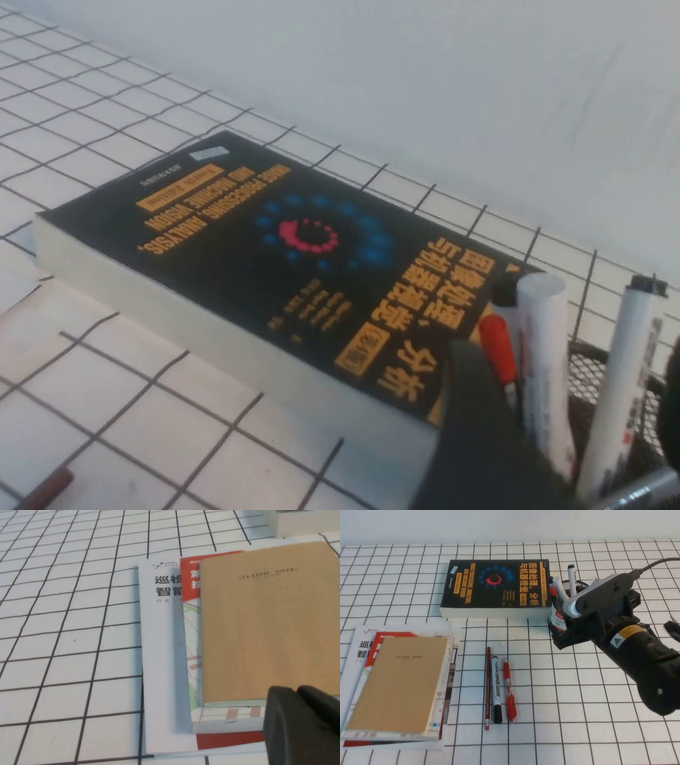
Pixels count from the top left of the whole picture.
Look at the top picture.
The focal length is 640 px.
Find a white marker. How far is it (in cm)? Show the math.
Position in the image: (544, 341)
Opposite edges: (523, 377), (567, 375)
Size in pixels = √((567 − 523)² + (377 − 375)²) = 44 px
Real size ≈ 1.5 cm
Depth = focal length × real size / size in pixels = 640 × 1.5 / 44 = 21.8 cm
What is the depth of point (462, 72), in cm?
52.3
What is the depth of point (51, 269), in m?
0.37
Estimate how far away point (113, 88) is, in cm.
59.2
